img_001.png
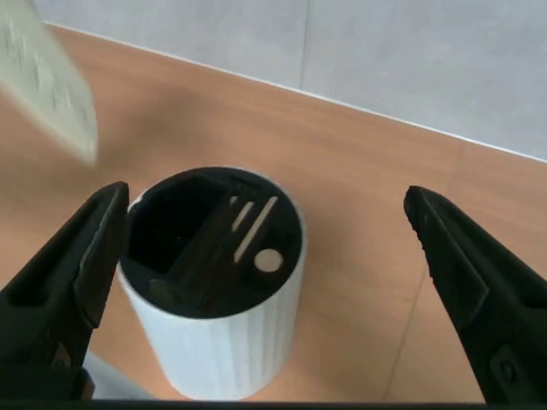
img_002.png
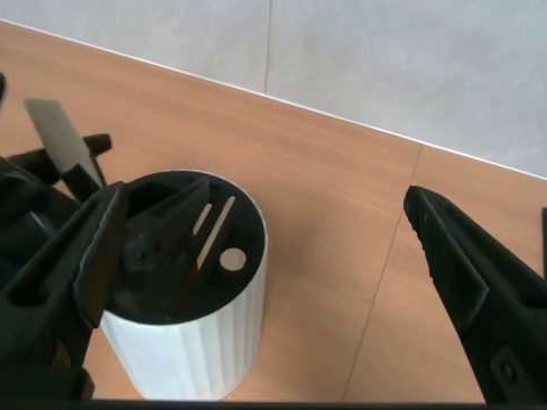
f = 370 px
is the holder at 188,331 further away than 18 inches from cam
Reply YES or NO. NO
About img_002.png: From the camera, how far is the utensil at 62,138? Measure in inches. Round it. 9 inches
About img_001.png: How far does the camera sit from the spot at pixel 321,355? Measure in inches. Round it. 17 inches
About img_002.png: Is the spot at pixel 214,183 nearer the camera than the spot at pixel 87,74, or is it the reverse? the spot at pixel 214,183
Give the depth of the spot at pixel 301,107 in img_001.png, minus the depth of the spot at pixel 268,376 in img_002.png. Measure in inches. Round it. 13 inches
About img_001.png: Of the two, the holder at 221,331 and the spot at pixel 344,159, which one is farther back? the spot at pixel 344,159
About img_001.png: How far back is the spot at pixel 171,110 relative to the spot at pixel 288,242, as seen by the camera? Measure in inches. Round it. 18 inches
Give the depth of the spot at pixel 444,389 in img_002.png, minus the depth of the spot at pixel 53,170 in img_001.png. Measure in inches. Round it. -9 inches
